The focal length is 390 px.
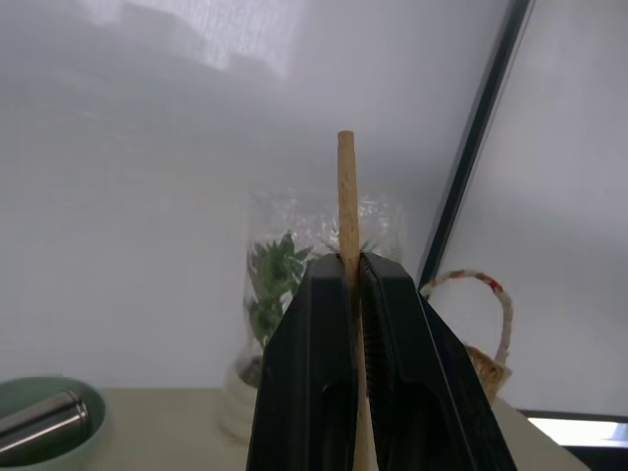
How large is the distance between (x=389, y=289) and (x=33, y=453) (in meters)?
0.434

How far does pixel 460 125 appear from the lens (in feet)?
2.658

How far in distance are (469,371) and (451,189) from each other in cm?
85.1

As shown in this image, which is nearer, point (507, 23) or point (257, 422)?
point (257, 422)

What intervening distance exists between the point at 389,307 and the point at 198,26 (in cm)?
64.3

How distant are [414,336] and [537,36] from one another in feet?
3.137

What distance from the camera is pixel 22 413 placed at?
373 mm

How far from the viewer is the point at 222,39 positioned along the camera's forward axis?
602 mm

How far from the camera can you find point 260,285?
51.7 centimetres

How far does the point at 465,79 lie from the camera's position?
2.546 feet

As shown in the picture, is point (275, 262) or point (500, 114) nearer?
point (275, 262)

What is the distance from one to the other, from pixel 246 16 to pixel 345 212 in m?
0.616

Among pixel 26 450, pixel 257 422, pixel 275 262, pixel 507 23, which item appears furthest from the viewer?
pixel 507 23

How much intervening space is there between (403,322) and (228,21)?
65.0 centimetres

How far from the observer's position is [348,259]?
0.306ft

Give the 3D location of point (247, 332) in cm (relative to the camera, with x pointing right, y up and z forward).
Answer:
(-8.8, -12.8, 52.1)

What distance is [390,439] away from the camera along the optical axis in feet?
0.213

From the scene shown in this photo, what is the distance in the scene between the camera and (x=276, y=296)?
52.1 cm

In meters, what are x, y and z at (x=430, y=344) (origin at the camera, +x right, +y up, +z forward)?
(0.019, -0.018, 0.064)

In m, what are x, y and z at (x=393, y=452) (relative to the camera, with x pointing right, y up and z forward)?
(0.014, -0.037, 0.066)

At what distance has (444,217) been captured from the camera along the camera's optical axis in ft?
2.850

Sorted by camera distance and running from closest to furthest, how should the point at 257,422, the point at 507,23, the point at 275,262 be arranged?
the point at 257,422, the point at 275,262, the point at 507,23
